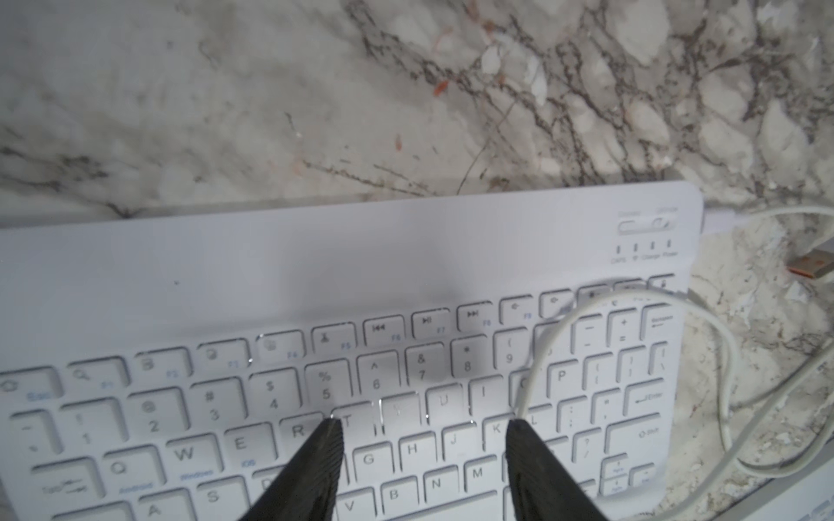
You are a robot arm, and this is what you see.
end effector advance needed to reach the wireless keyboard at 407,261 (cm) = 3
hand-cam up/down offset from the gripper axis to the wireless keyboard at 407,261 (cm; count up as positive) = 4
